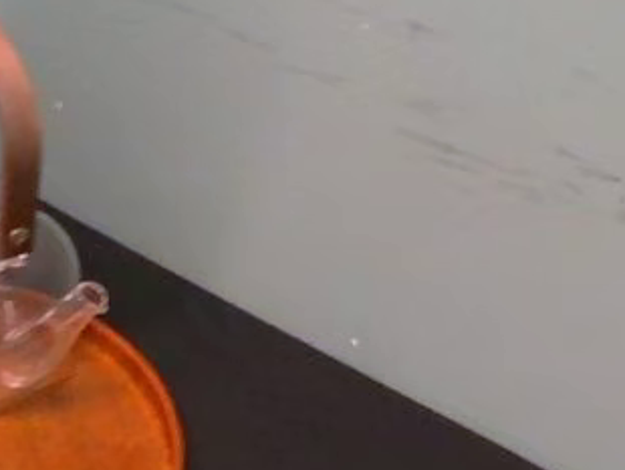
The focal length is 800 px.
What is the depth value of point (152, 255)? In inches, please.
25.5 in

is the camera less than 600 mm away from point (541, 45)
yep

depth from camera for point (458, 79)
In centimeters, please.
49.1 cm

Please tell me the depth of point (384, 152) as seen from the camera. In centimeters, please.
52.6 cm

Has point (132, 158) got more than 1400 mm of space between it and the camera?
nope

